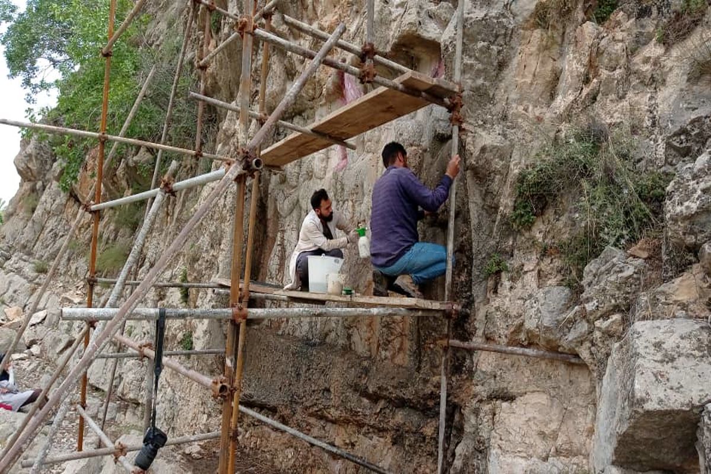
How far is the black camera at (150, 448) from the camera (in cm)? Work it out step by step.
Endpoints: (160, 429), (140, 469)
Physical size ≈ 26.8 cm
Apparent size = √((160 − 140)² + (469 − 429)²) = 45 px
Focal length ≈ 570 px
Depth = focal length × physical size / apparent size = 570 × 26.8 / 45 = 339.5 cm
